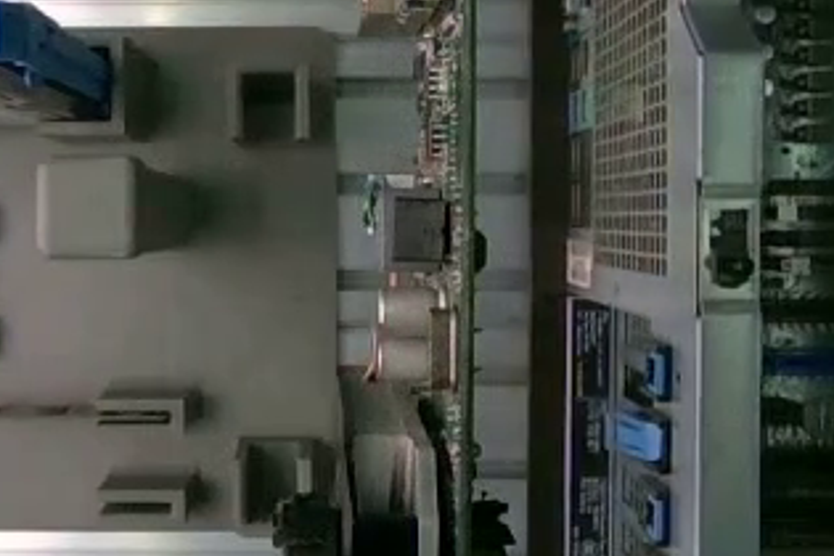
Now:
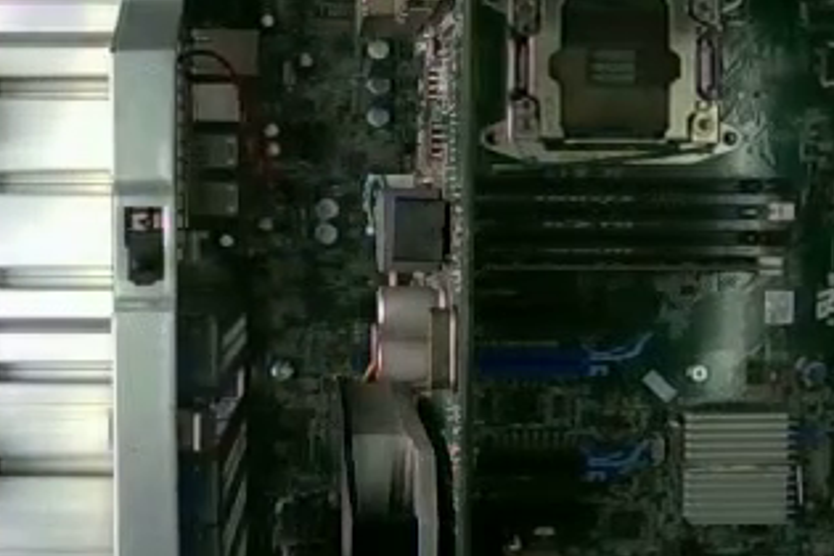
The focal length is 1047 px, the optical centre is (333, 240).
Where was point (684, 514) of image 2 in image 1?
out of view
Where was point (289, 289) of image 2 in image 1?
hidden
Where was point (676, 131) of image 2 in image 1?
out of view
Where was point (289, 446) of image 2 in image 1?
hidden
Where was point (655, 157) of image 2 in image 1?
out of view
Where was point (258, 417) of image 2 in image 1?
hidden
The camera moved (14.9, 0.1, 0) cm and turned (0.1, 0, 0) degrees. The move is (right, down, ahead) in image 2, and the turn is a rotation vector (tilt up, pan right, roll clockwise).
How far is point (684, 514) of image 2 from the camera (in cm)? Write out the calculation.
Match in image 1: out of view, so can't triangulate
Depth ~ 41.3 cm
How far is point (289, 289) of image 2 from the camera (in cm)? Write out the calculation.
Match in image 1: hidden, so can't triangulate
Depth ~ 41.5 cm
